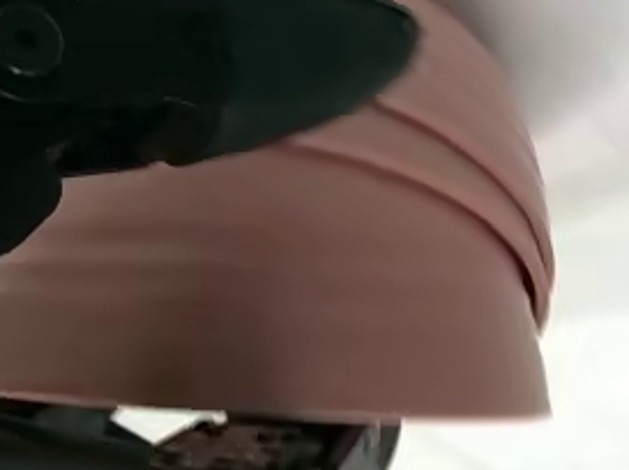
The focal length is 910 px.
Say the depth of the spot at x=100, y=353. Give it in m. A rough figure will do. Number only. 0.13
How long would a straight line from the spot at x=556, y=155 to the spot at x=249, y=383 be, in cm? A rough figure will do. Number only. 15
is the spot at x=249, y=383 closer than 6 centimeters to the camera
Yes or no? No.
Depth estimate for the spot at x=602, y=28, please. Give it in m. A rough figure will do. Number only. 0.21
